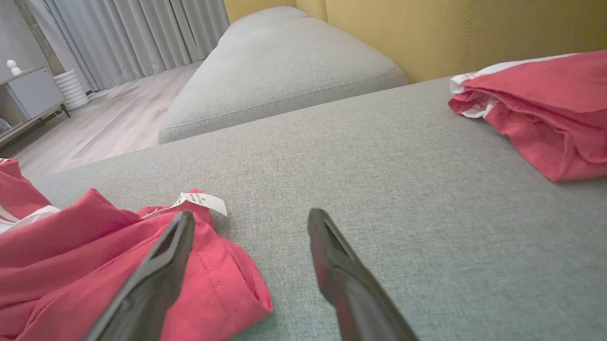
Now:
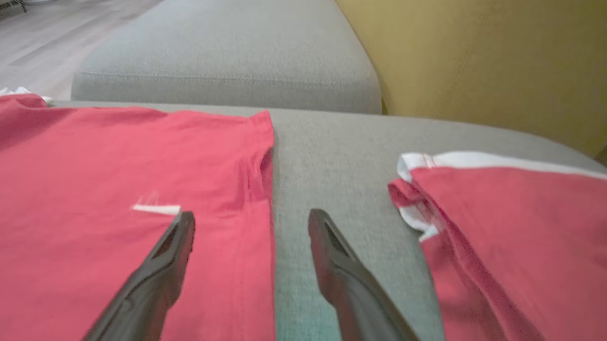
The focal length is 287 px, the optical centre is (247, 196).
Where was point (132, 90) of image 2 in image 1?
[209, 129]
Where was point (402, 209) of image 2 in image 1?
[464, 113]
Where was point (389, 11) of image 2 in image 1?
[390, 16]
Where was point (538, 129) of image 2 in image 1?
hidden
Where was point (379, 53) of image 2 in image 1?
[392, 49]
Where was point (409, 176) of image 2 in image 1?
[461, 89]
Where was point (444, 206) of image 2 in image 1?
[492, 87]
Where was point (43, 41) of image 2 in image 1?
[93, 134]
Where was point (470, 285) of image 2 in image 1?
[525, 120]
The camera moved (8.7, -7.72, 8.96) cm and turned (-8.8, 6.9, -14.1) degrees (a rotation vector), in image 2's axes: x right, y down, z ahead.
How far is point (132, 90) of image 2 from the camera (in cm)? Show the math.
Same point in image 1: (209, 129)
Lens distortion: small
Without the rotation = (209, 129) rotated by (8.8, -6.9, 14.1) degrees = (195, 66)
Disparity in x = 195 - 132 = 63 px
Pixels from centre = 195 - 247 = -52 px
Depth = (focal length * move right - pixels from centre * move ahead) / disparity = (287 * 8.7 - (-52) * 8.96) / 63 = (2496.9 - (-465.92)) / 63 = 2962.82 / 63 = 47.0 cm
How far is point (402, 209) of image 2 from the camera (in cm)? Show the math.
Same point in image 1: (464, 113)
Lens distortion: small
Without the rotation = (464, 113) rotated by (8.8, -6.9, 14.1) degrees = (439, 123)
Disparity in y = 123 - 209 = -86 px
Pixels from centre = 123 - 196 = -73 px
Depth = (focal length * move down - pixels from centre * move ahead) / disparity = (287 * (-7.72) - (-73) * 8.96) / (-86) = (-2215.64 - (-654.08)) / (-86) = -1561.56 / (-86) = 18.2 cm
